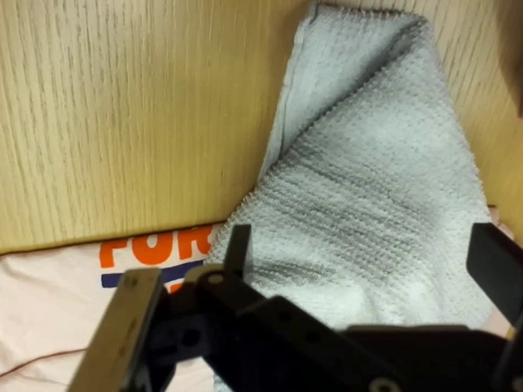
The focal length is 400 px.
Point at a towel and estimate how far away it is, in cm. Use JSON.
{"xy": [373, 174], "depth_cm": 24.0}
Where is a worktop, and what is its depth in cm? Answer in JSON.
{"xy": [79, 125], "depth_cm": 24.3}
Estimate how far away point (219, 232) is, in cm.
27.8
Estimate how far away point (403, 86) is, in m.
0.226
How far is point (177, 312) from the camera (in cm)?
10.7
